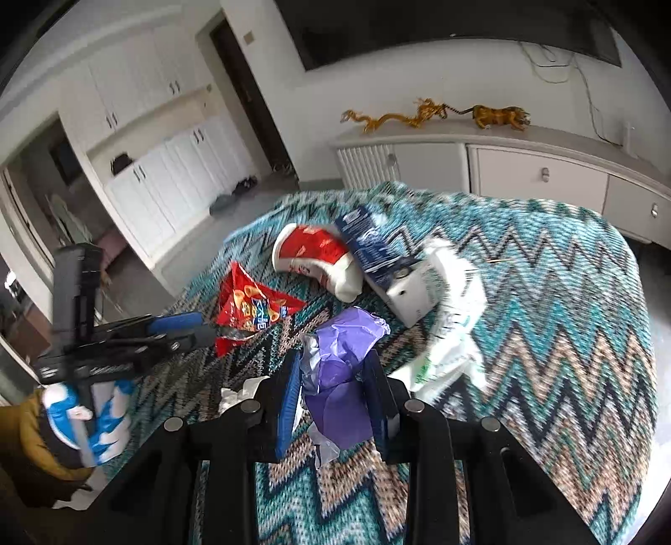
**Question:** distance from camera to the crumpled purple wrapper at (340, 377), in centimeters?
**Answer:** 10.9 cm

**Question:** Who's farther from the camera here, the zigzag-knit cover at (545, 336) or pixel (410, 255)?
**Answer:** pixel (410, 255)

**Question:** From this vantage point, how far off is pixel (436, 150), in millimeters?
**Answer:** 811 mm

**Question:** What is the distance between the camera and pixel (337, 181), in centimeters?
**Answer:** 152.5 cm

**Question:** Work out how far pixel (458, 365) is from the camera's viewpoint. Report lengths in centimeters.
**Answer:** 14.4 cm

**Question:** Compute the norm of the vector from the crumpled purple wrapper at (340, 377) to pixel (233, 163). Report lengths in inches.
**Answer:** 111.6 in

